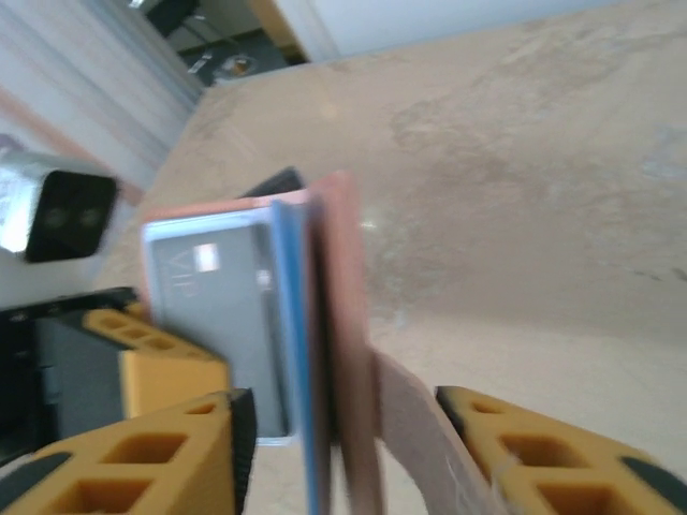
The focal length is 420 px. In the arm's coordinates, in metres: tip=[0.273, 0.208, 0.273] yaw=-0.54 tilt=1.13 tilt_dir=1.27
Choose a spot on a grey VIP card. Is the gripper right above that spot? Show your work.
Grey VIP card: at (213, 281)
Spot straight below the gripper: (370, 421)
Offset right in the image ~ -0.072 m
Offset up in the image ~ 0.063 m
Image right, in the arm's axes = (cos(yaw), sin(yaw)) = (cos(-0.54), sin(-0.54)) = (0.858, -0.514)
Image up, in the arm's axes = (-sin(yaw), cos(yaw)) = (0.514, 0.858)
Move = offset right * image right + offset up * image up = -0.072 * (0.858, -0.514) + 0.063 * (0.514, 0.858) = (-0.029, 0.091) m
Target = tip + move = (0.273, 0.208) + (-0.029, 0.091) = (0.244, 0.299) m
Length of the move = sqrt((-0.029)**2 + 0.091**2) = 0.096 m
Lined up (within 0.02 m)? 0.096 >= 0.02, so no
